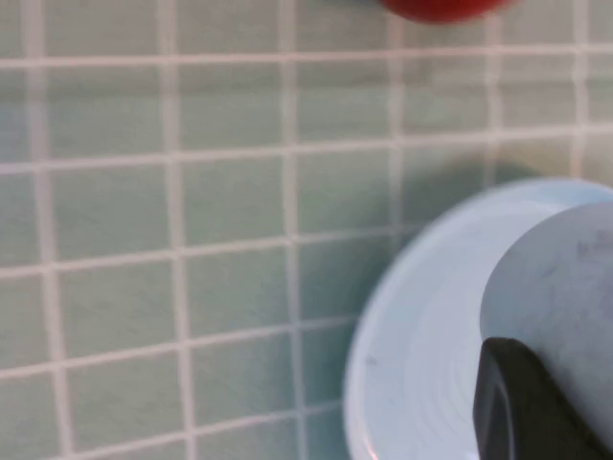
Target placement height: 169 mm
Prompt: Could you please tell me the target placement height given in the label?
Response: 169 mm

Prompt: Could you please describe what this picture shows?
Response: A blurry close-up shows a green surface with a grid of pale lines, part of a red object at the top edge, and a round white plate at the right, partly covered by a grey rounded shape and a black part at the edge.

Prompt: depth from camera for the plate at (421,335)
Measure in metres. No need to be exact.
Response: 0.29 metres.

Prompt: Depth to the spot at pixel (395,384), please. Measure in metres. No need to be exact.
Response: 0.29 metres.

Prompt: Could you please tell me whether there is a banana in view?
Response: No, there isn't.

